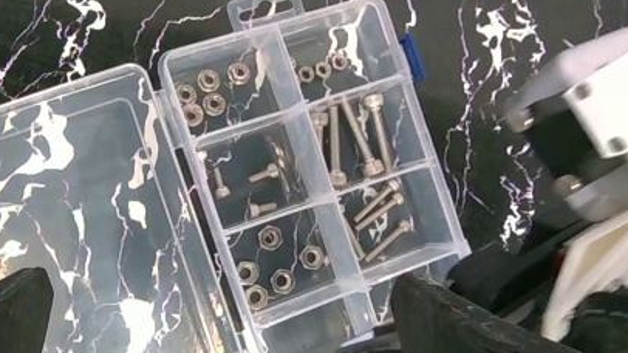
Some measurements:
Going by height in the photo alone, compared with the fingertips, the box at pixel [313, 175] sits higher.
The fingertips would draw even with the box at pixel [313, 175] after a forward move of 15.2 cm.
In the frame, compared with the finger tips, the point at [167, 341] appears lower.
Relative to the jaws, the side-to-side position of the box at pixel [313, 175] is 4.8 cm right.
